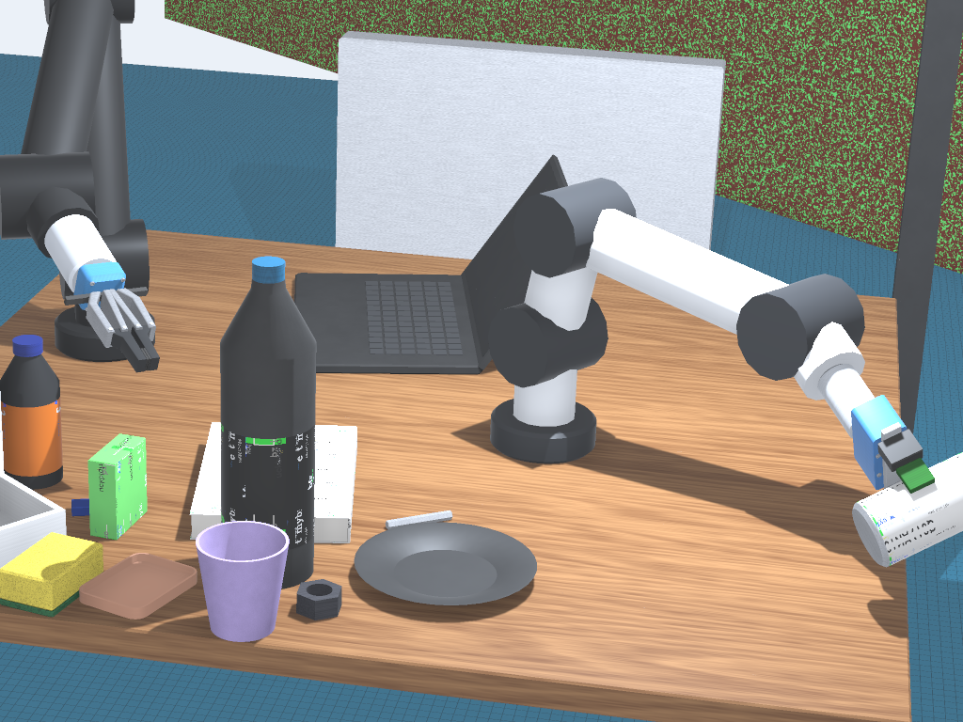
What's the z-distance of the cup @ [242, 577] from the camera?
1.87 meters.
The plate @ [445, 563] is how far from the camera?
2.05 meters.
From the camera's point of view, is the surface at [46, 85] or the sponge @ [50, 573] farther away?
The surface at [46, 85].
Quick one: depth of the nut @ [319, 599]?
1.94 meters.
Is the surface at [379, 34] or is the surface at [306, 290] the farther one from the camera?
The surface at [379, 34].
